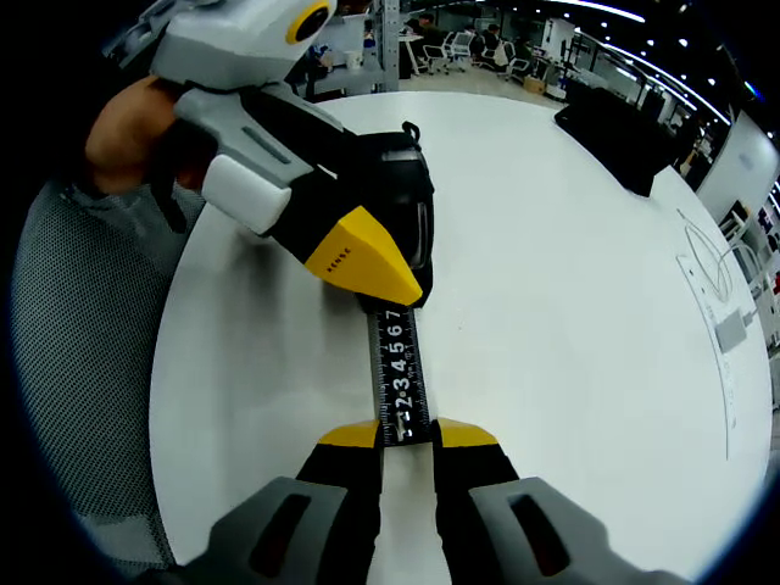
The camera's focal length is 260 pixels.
[request] Looking at the tape measure, how wide is it in cm?
[reply] Around 2.4 centimetres, I'd say.
[request] What's the z-distance of the tape measure from the camera in cm?
[reply] Close to 12.1 centimetres.
